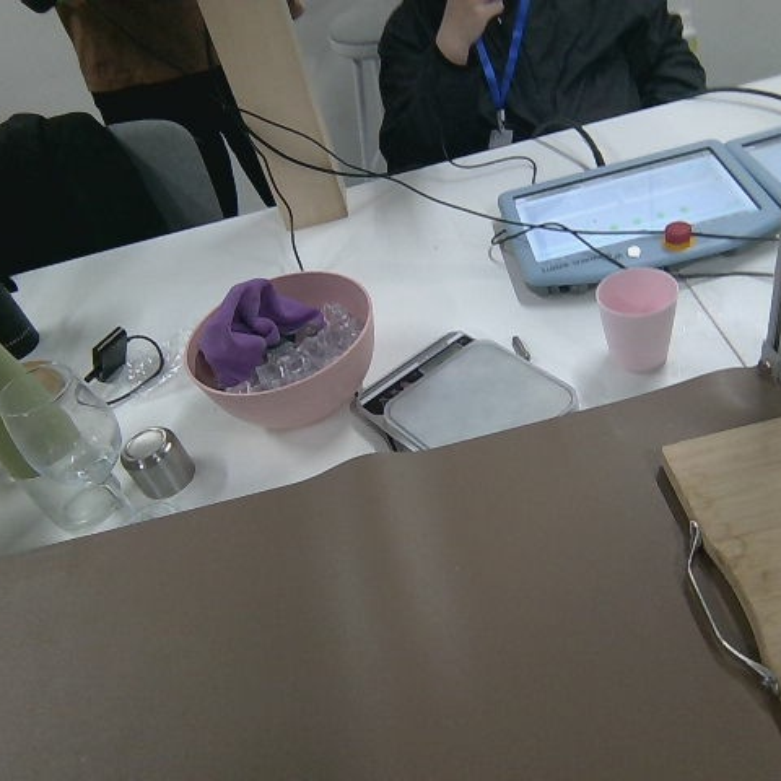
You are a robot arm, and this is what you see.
A gripper closing on the cup at (x=635, y=296) needs an opening of about 63 mm.
The cup at (x=635, y=296) has a depth from the camera of 742 mm.
The estimated length of the cup at (x=635, y=296) is 100 mm.
